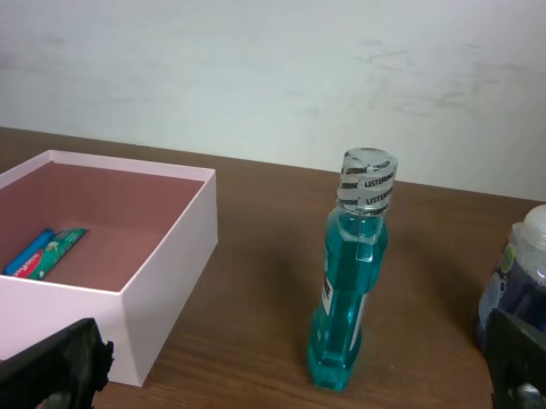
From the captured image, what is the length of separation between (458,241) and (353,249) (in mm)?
314

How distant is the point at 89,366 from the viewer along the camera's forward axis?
0.295ft

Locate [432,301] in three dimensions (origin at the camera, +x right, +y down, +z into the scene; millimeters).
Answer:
(160, 97, 365)

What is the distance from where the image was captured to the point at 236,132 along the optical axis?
25.04 inches

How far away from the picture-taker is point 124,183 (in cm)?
39.5

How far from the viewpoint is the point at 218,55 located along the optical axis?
580 mm

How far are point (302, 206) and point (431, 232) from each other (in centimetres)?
17.5

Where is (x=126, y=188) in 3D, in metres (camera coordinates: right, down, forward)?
(-0.157, -0.018, 0.398)

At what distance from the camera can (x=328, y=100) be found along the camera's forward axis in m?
0.58

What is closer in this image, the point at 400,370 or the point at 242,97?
the point at 400,370

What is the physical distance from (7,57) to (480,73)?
788 mm

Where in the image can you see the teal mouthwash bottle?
[350,273]

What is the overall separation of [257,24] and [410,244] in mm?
383

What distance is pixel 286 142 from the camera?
0.62 m

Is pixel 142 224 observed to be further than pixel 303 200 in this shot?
No

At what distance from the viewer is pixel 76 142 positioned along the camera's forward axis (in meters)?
0.69

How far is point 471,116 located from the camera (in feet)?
1.77
